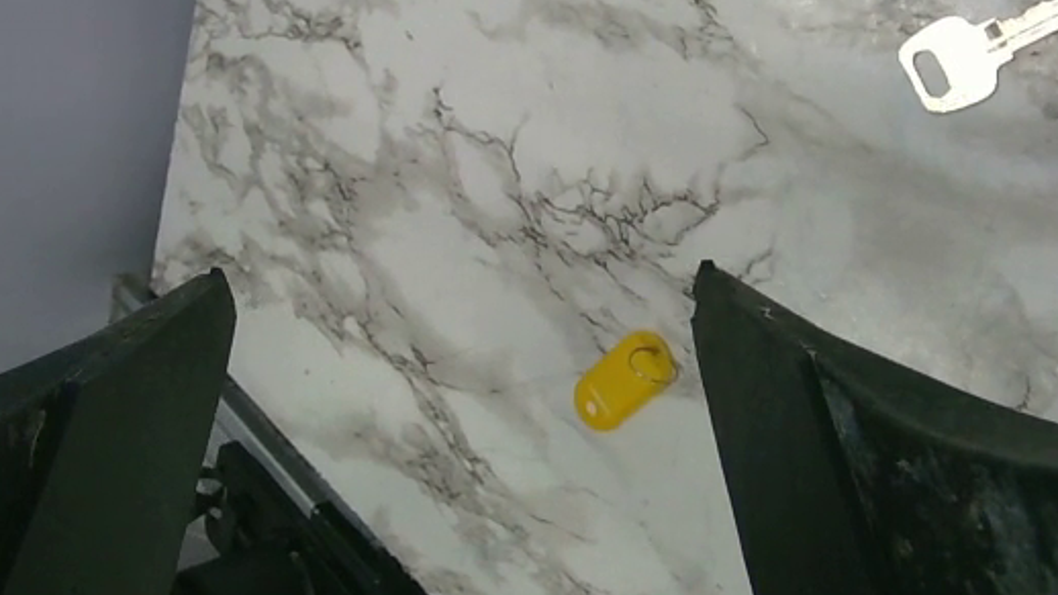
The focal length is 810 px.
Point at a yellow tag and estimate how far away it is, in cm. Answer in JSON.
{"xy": [636, 369], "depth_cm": 28.9}
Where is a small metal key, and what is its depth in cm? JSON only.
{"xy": [967, 50], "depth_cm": 21.7}
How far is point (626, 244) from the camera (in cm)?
29.4
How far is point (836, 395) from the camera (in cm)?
9.0
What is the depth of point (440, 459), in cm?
36.5
